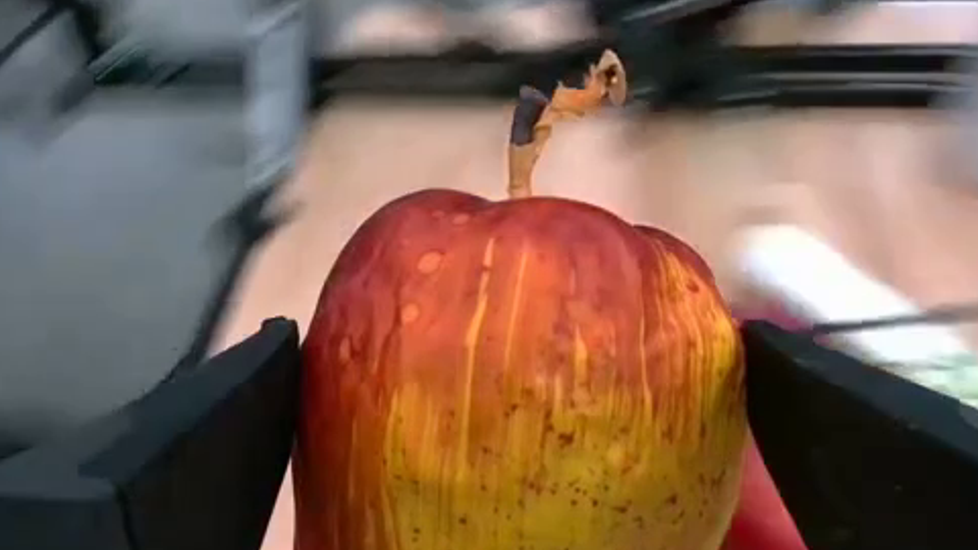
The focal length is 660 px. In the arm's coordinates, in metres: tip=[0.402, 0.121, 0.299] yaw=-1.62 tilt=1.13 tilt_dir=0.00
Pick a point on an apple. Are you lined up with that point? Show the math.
Apple: pixel (520, 402)
Spot straight below the gripper: (530, 343)
Gap right in the image ≈ -0.002 m
Gap up in the image ≈ -0.021 m
Image right, in the arm's axes = (cos(yaw), sin(yaw)) = (cos(-1.62), sin(-1.62)) = (-0.049, -0.999)
Image up, in the arm's axes = (-sin(yaw), cos(yaw)) = (0.999, -0.049)
Move = gap right × image right + gap up × image up = -0.002 × (-0.049, -0.999) + (-0.021) × (0.999, -0.049) = (-0.021, 0.003) m
Target = tip + move = (0.402, 0.121) + (-0.021, 0.003) = (0.381, 0.124) m
Length of the move = √((-0.021)² + 0.003²) = 0.021 m
Lined up (within 0.02 m)? 0.021 ≥ 0.02, so no
